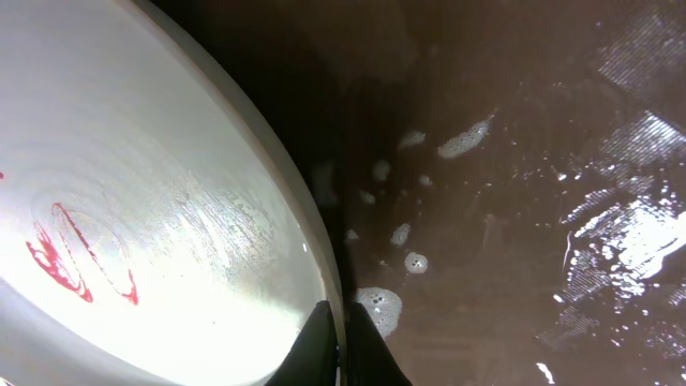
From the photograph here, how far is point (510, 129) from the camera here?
0.07m

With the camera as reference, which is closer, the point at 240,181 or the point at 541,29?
the point at 541,29

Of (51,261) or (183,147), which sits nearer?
(183,147)

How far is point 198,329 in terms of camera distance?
12.7cm

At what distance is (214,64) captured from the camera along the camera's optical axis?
0.08 metres

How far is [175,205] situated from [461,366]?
0.10 meters

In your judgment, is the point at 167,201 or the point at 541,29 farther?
the point at 167,201

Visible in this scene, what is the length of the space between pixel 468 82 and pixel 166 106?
0.07 metres

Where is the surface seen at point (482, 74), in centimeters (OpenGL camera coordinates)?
(2.6, 2.1, -6.2)

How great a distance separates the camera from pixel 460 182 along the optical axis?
2.88 inches

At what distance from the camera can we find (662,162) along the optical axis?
6.1cm

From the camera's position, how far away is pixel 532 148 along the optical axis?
0.07 metres

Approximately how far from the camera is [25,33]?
0.09 m

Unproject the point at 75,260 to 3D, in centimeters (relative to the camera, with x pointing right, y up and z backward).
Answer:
(-9.9, -2.6, -12.9)

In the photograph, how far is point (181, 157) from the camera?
0.299ft

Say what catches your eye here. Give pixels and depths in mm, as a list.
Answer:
- wet tray (515,214): 73 mm
- plate (139,214): 107 mm

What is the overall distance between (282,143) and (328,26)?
0.03 meters
